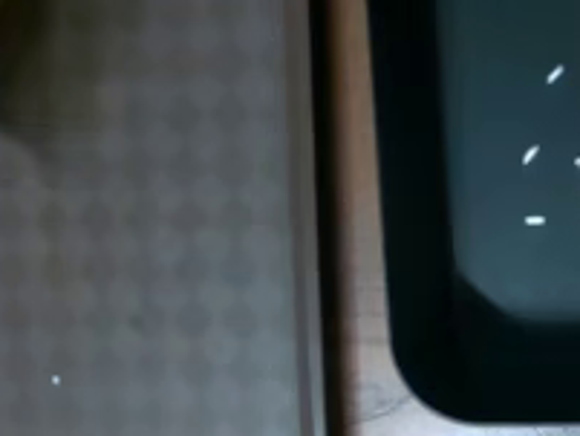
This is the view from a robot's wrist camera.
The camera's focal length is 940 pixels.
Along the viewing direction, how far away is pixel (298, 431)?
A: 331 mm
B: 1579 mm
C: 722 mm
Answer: A: 331 mm
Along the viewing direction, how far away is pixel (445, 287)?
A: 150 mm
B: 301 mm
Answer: B: 301 mm
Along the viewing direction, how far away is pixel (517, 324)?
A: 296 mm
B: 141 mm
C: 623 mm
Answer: A: 296 mm
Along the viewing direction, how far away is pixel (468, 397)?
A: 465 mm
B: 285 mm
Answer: B: 285 mm
